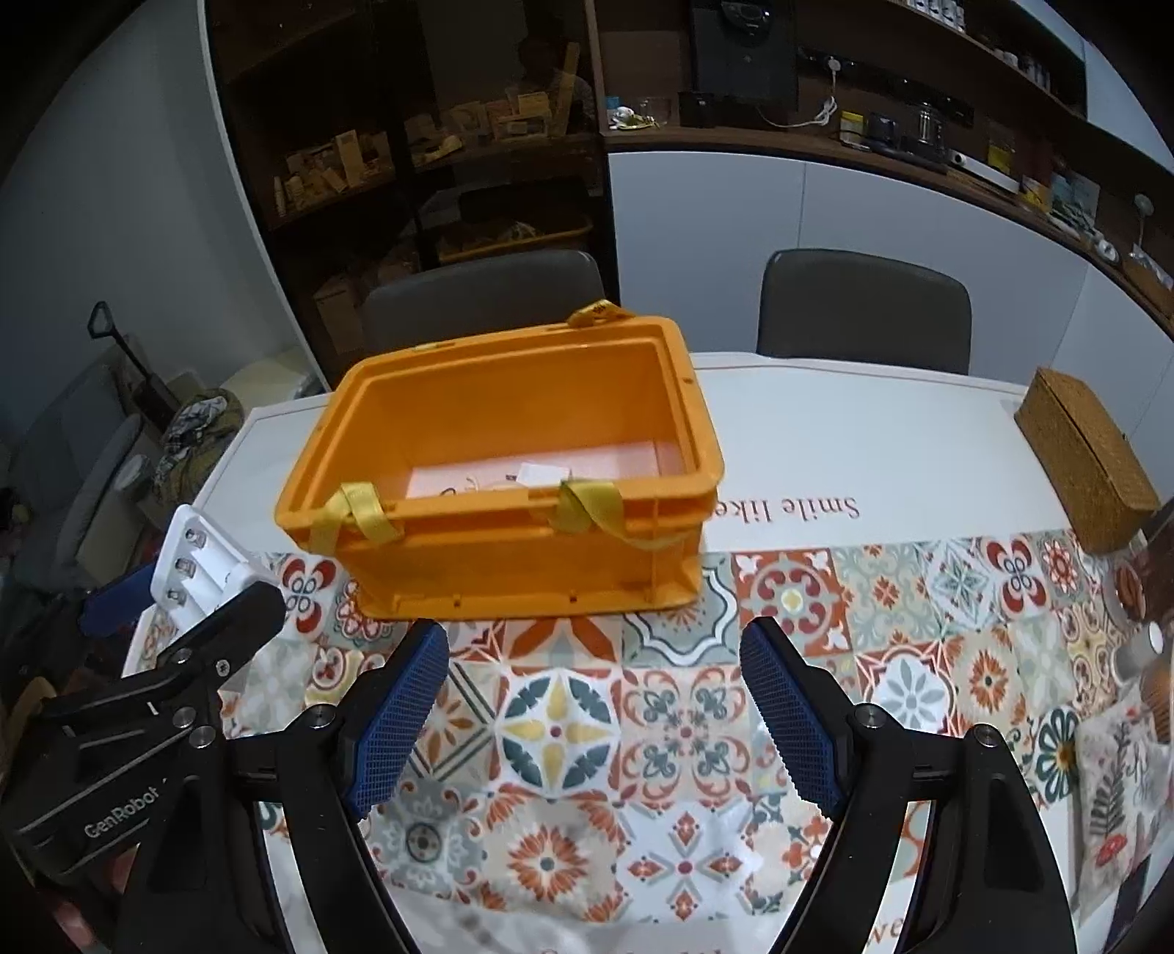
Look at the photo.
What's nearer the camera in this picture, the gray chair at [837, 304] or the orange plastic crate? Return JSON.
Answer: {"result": "orange plastic crate"}
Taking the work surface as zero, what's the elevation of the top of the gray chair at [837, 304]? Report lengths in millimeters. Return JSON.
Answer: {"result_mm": 124}
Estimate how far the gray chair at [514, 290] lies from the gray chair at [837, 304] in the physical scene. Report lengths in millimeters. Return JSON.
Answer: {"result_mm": 452}
